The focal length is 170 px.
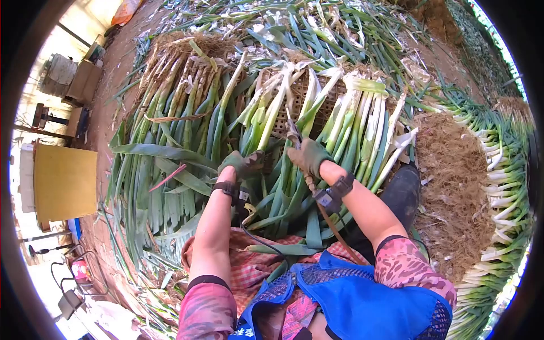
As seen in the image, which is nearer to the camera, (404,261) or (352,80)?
(404,261)

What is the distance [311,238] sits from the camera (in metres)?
0.441

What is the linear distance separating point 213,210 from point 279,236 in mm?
255

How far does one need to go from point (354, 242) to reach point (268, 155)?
14.93 inches

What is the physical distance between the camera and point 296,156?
0.407 meters

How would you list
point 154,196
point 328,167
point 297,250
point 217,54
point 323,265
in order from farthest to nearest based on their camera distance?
point 217,54
point 154,196
point 297,250
point 328,167
point 323,265

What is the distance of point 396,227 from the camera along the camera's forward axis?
0.290 m

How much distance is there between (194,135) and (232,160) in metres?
0.197

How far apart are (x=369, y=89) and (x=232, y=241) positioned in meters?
0.677

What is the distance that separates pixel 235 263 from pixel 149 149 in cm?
42.3

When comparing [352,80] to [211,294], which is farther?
[352,80]

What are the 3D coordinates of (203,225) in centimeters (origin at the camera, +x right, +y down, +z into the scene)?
(-14.8, 10.5, 32.7)

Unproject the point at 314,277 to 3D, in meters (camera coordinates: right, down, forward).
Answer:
(0.068, 0.178, 0.258)

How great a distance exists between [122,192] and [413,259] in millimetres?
858

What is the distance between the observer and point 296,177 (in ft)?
1.709

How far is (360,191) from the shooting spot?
333mm

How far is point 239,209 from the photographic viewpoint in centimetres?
44.3

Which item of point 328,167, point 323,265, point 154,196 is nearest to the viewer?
point 323,265

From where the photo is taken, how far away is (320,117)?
579 millimetres

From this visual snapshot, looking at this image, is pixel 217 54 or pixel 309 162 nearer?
pixel 309 162

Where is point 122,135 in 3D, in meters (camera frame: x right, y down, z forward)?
(-0.581, -0.148, 0.456)

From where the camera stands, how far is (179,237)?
1.777 ft

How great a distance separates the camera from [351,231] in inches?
16.21
